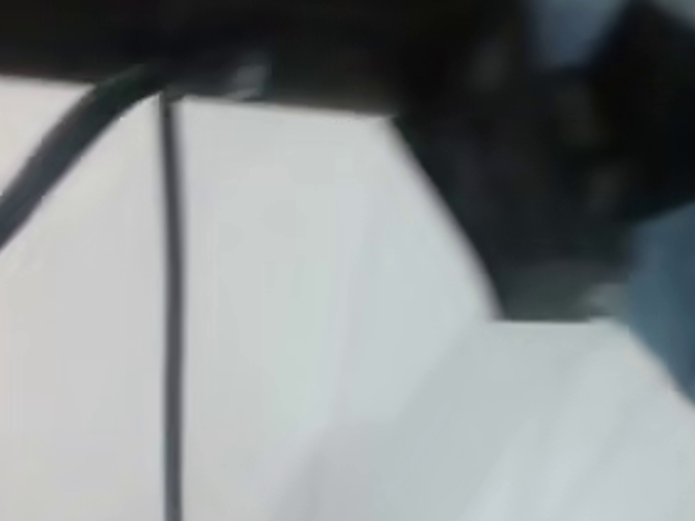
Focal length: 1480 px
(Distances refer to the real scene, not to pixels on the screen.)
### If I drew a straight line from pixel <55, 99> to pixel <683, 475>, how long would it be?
47.6 cm.

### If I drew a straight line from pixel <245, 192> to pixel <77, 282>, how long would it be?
17.3 cm.

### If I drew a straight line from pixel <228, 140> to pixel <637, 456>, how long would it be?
26.9 cm.

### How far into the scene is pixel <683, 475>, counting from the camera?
38.0 cm.

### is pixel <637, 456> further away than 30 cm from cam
Yes.

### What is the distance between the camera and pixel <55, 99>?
77.4 cm.

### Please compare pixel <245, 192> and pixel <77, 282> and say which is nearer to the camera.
Pixel <245, 192>.

